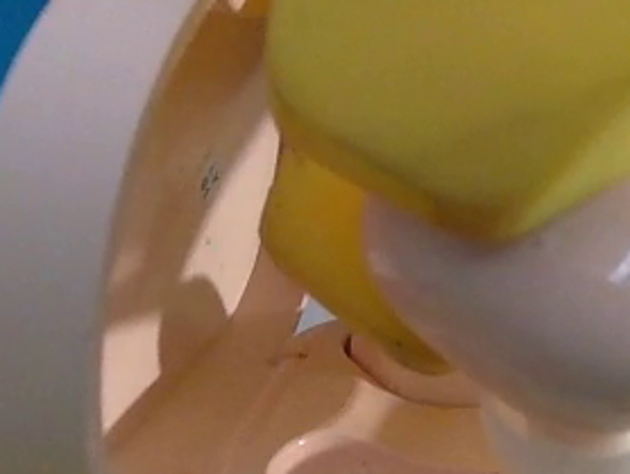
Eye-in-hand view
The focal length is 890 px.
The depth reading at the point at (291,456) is eight centimetres.
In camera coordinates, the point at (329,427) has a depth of eight centimetres.
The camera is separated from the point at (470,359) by five centimetres.
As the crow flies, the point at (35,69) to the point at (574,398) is four centimetres.
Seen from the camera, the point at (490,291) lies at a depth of five centimetres.
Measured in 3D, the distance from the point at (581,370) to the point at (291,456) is three centimetres.
